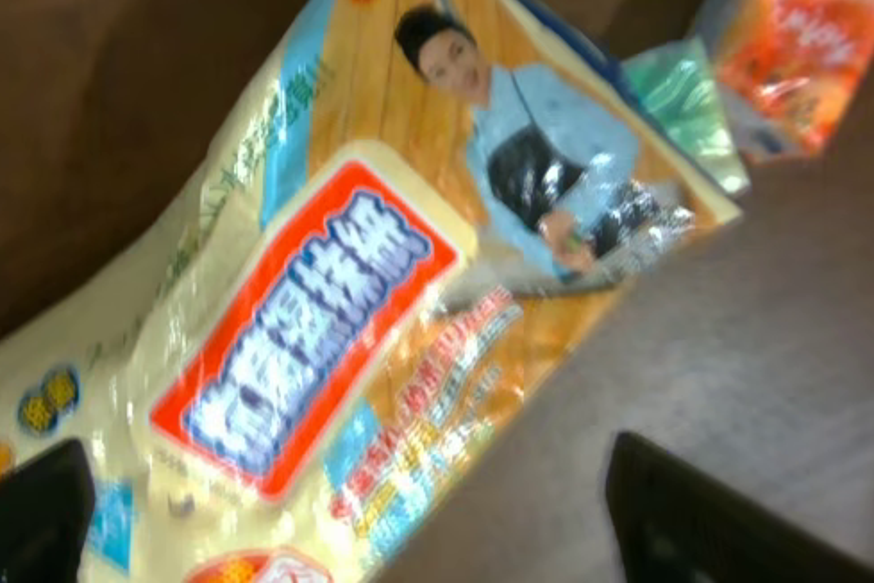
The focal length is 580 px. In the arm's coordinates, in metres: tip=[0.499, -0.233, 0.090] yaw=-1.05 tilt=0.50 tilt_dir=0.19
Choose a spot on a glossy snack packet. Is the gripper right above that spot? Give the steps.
Glossy snack packet: at (794, 16)
Spot straight below the gripper: (312, 393)
Gap right in the picture ≈ 0.154 m
Gap up in the picture ≈ 0.116 m
Picture right, in the arm's axes = (cos(yaw), sin(yaw)) = (cos(-1.05), sin(-1.05)) = (0.498, -0.867)
Picture up, in the arm's axes = (-sin(yaw), cos(yaw)) = (0.867, 0.498)
Move = gap right × picture right + gap up × picture up = 0.154 × (0.498, -0.867) + 0.116 × (0.867, 0.498) = (0.177, -0.076) m
Goal = tip + move = (0.499, -0.233) + (0.177, -0.076) = (0.676, -0.309) m
Distance to move = √(0.177² + (-0.076)²) = 0.193 m
Lined up (within 0.02 m)? 0.193 ≥ 0.02, so no
